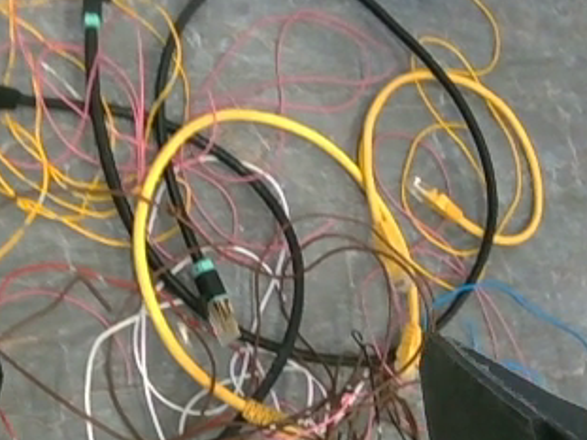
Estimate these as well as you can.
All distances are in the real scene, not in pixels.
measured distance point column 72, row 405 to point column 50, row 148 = 13 centimetres
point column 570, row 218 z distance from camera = 59 centimetres
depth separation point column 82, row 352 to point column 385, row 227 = 11 centimetres
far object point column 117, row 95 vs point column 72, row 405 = point column 117, row 95
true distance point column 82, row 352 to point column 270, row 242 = 13 centimetres
